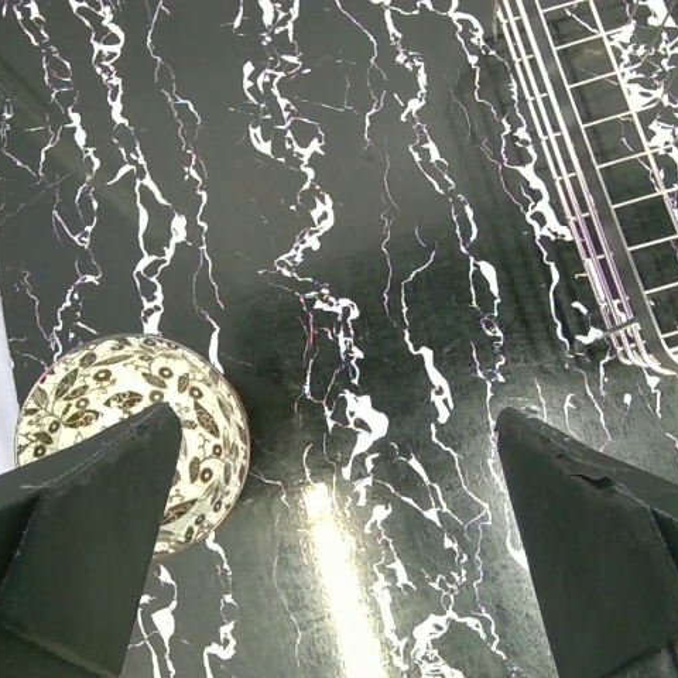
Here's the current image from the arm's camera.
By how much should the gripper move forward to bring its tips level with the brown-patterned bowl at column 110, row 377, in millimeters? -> 104
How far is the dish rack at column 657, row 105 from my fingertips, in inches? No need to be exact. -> 15
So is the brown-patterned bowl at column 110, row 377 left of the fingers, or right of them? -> left
